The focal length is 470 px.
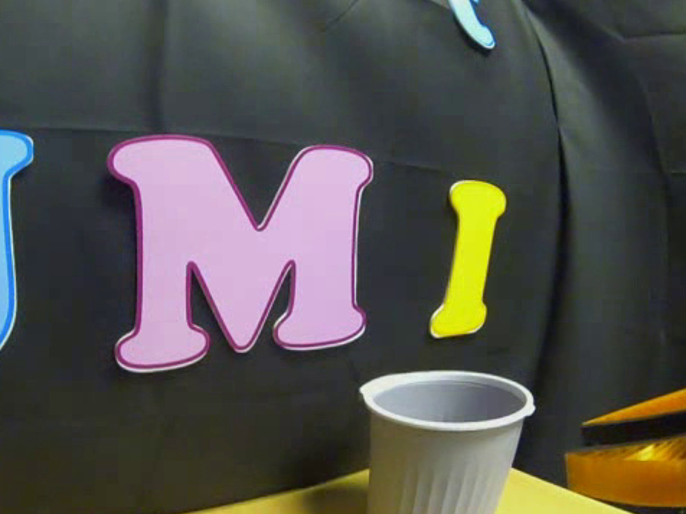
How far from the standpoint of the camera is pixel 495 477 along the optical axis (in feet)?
1.573

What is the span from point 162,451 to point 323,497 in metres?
0.305

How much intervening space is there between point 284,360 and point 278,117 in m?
0.357

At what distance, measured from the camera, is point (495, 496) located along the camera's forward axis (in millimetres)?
490

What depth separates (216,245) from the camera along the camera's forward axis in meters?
0.520

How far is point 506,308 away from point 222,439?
2.053 feet

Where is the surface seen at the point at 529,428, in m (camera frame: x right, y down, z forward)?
(0.509, 0.450, 1.040)

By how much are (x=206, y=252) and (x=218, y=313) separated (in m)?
0.084

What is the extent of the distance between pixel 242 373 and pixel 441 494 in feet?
0.998

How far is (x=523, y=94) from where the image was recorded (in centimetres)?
94.0

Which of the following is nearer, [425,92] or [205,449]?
[205,449]

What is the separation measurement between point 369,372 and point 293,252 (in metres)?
0.249

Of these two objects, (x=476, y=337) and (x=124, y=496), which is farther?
(x=476, y=337)

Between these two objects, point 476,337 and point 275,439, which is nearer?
point 275,439

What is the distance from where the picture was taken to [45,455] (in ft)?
1.358

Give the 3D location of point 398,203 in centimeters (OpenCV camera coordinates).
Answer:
(8.7, -9.1, 69.7)

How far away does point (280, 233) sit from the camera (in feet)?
1.856

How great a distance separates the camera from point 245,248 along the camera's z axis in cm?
54.0

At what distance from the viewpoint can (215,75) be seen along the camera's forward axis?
50.8 cm

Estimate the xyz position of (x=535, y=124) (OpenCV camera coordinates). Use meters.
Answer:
(0.461, -0.344, 0.956)

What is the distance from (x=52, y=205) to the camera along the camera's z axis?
16.12 inches
